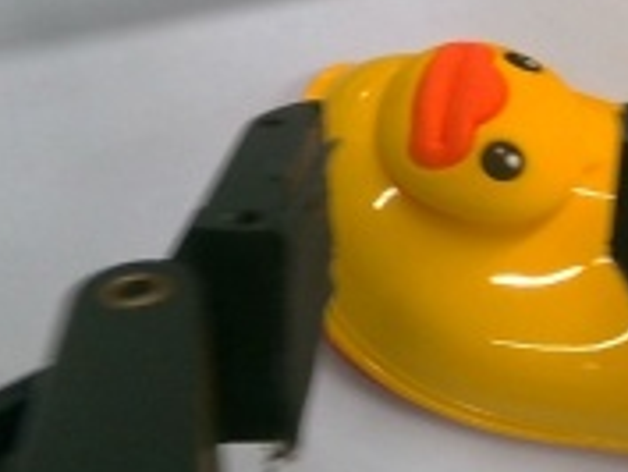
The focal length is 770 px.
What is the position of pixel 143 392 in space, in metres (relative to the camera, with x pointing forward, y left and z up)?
(0.065, 0.013, -0.012)

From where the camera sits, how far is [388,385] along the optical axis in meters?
0.175

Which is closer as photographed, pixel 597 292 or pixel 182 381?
pixel 182 381

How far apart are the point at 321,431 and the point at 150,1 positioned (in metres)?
0.123

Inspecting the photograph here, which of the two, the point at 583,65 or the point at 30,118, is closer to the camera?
the point at 30,118

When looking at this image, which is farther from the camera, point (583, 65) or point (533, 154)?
point (583, 65)

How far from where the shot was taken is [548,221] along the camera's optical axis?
6.76 inches

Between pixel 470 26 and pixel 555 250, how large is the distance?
0.332ft

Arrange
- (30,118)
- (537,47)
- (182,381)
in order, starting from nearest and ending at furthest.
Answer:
1. (182,381)
2. (30,118)
3. (537,47)

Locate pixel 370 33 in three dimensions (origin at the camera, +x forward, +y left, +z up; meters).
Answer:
(0.229, -0.017, 0.061)

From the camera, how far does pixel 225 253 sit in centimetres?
8.1

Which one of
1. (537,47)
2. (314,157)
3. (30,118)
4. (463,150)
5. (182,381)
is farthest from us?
(537,47)

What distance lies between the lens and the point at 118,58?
201 millimetres

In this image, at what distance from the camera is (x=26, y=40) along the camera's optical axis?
0.647 feet

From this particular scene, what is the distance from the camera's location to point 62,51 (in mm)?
198

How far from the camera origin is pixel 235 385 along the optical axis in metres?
0.084

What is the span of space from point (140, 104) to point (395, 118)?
0.066 metres

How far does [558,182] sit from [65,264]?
0.355ft

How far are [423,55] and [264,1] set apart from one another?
6.8 centimetres

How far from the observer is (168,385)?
65mm

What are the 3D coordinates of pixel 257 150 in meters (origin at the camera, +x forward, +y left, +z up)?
(0.097, 0.007, 0.011)

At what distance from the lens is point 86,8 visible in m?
0.206

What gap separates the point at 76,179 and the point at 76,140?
11mm
